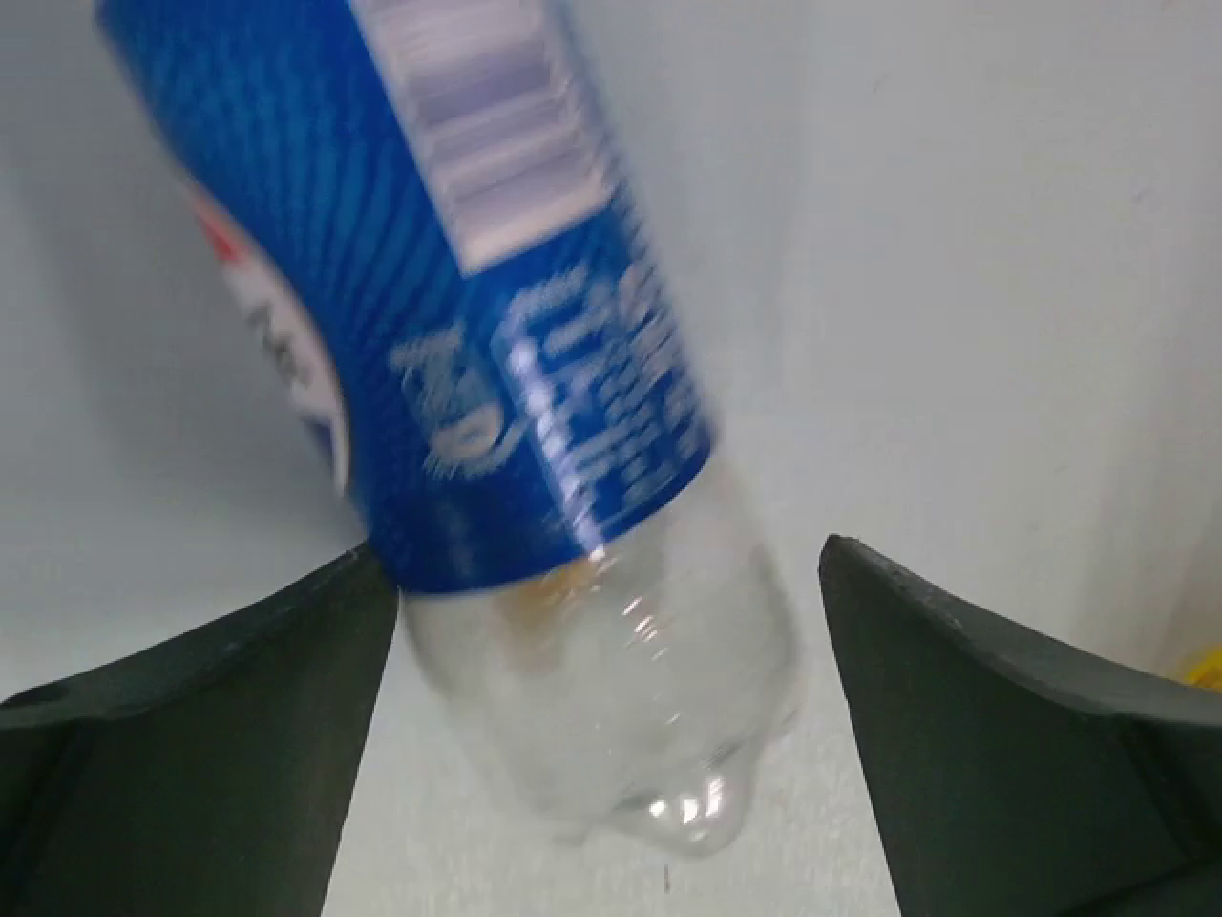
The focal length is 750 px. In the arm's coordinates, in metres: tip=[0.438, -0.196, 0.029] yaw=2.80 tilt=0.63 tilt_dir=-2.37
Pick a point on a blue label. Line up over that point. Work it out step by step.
Blue label: pixel (417, 211)
Spot straight below the gripper: (583, 519)
Gap right in the picture ≈ -0.034 m
Gap up in the picture ≈ 0.064 m
Picture right, in the arm's axes = (cos(yaw), sin(yaw)) = (cos(2.80), sin(2.80)) = (-0.942, 0.335)
Picture up, in the arm's axes = (-sin(yaw), cos(yaw)) = (-0.335, -0.942)
Move = gap right · picture right + gap up · picture up = -0.034 · (-0.942, 0.335) + 0.064 · (-0.335, -0.942) = (0.011, -0.072) m
New position = tip + move = (0.438, -0.196) + (0.011, -0.072) = (0.449, -0.268) m
Length of the move = √(0.011² + (-0.072)²) = 0.073 m
Lined up before the move (within 0.02 m)? 0.073 ≥ 0.02, so no
